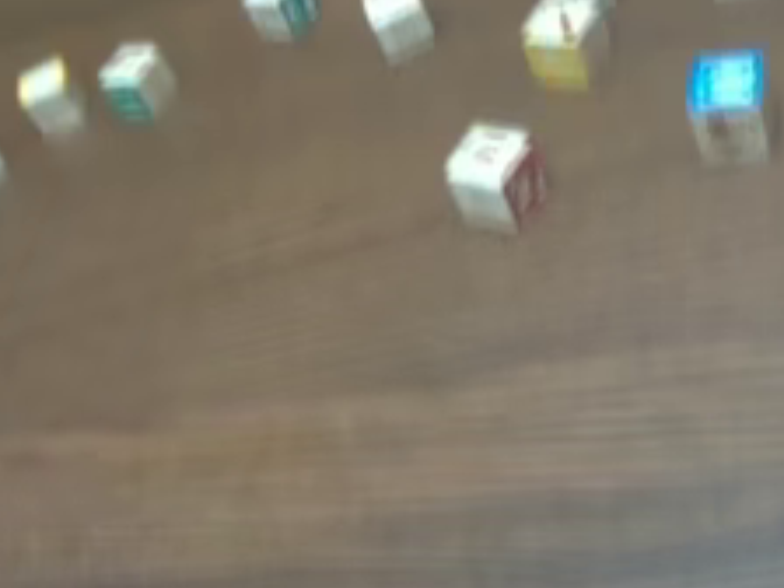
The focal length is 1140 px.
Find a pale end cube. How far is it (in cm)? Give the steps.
Pixel: (498, 183)
Edges: (495, 124), (495, 229)
Apparent span = 229 - 124 = 105 px
True span ≈ 4.6 cm
Distance = focal length × true span / apparent span = 1140 × 4.6 / 105 = 49.9 cm
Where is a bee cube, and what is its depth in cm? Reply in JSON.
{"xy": [561, 36], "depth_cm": 54.8}
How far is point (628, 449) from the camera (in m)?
0.40
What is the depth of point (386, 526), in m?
0.41
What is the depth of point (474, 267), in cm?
49.4
